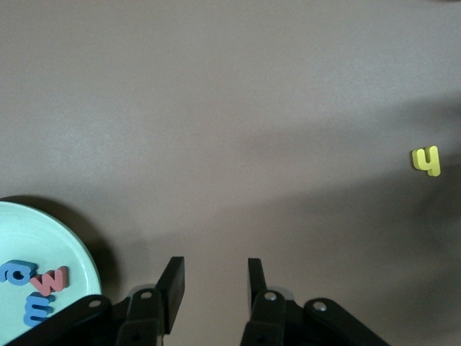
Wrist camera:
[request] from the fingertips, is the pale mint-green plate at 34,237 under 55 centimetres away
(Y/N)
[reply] Y
